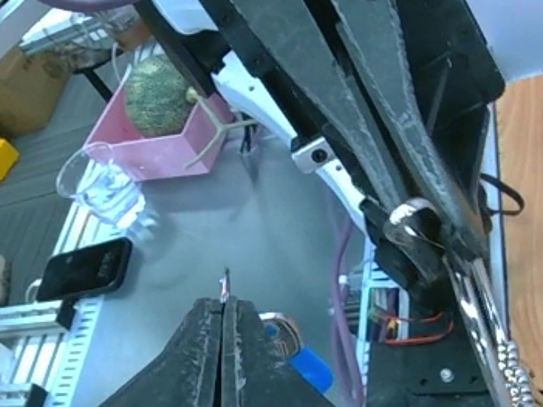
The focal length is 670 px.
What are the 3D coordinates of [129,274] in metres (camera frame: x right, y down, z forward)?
(-0.179, 0.089, 0.817)

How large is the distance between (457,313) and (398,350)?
0.060 metres

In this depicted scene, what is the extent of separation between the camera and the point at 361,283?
2.140ft

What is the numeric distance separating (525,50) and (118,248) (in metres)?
0.531

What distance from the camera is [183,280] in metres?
0.768

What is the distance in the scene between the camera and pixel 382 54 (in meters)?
0.188

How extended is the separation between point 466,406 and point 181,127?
48.7cm

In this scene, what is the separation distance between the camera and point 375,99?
0.611 ft

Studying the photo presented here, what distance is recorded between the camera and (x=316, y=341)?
63.4cm

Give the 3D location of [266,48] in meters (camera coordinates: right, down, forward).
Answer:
(-0.002, -0.047, 0.204)

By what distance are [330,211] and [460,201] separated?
0.557 meters

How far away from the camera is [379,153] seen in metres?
0.182

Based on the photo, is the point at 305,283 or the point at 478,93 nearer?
the point at 478,93

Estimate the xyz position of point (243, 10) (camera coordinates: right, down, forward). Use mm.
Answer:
(-9, -59, 204)

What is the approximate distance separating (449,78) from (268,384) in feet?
0.527

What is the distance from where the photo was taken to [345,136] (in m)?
0.189

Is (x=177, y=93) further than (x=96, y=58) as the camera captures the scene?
No

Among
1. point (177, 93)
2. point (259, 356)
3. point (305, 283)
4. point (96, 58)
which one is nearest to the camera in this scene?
point (259, 356)

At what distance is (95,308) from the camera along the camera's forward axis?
806mm

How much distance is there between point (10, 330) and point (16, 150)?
2.262m

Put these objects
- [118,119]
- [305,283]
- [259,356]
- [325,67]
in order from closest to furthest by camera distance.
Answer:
1. [259,356]
2. [325,67]
3. [305,283]
4. [118,119]

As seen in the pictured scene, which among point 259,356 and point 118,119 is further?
point 118,119

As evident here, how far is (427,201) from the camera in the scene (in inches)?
6.78
